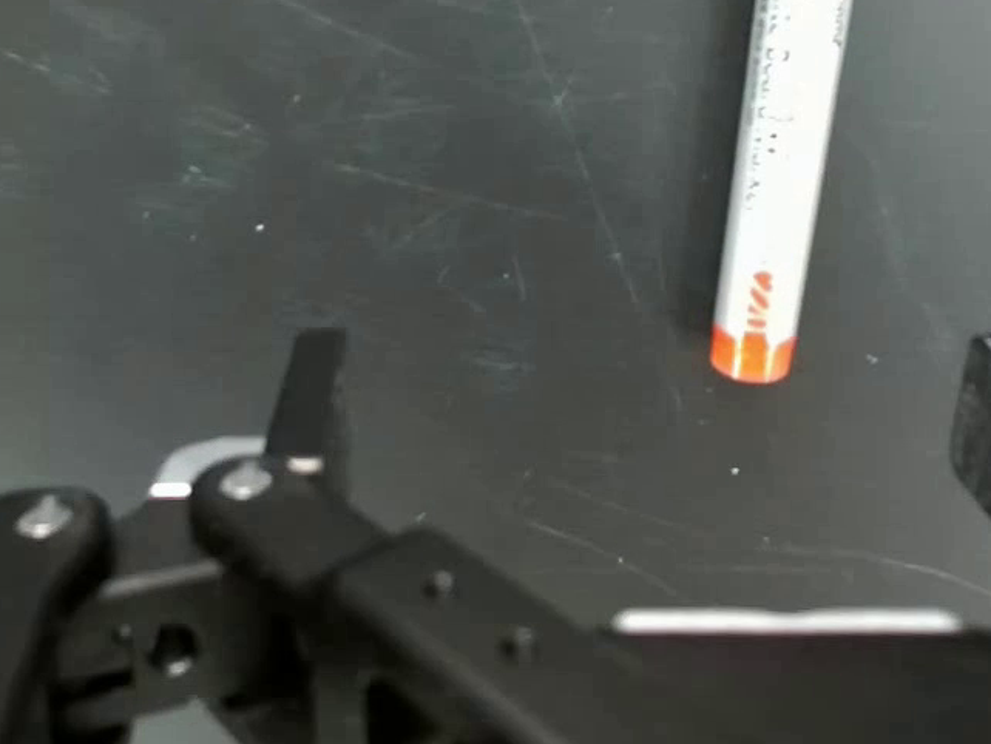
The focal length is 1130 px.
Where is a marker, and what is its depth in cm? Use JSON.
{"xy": [784, 150], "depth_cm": 21.4}
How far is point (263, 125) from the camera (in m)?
0.24
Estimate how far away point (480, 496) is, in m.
0.27
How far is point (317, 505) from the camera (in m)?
0.11
